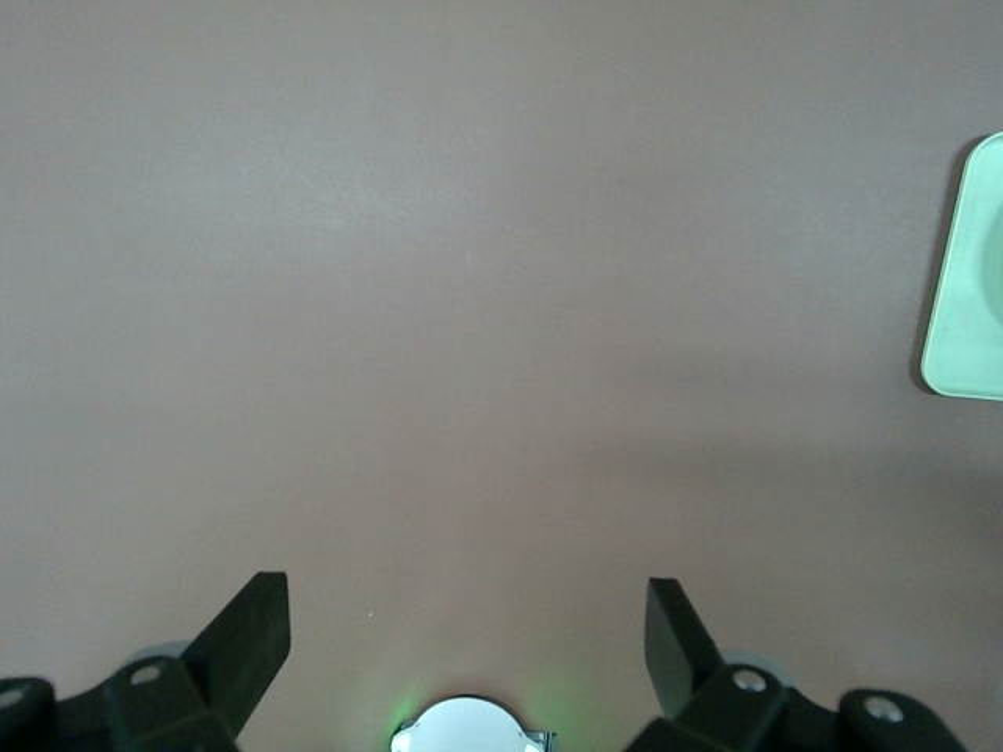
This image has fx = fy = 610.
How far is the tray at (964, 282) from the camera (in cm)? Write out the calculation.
Physical span ≈ 22.5 cm
Opposite edges: (960, 179), (960, 397)
Span in the image = 397 - 179 = 218 px
Depth = focal length × physical span / span in the image = 610 × 22.5 / 218 = 63.0 cm
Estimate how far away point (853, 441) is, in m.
0.663
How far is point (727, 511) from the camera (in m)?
0.682
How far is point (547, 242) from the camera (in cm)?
63.5
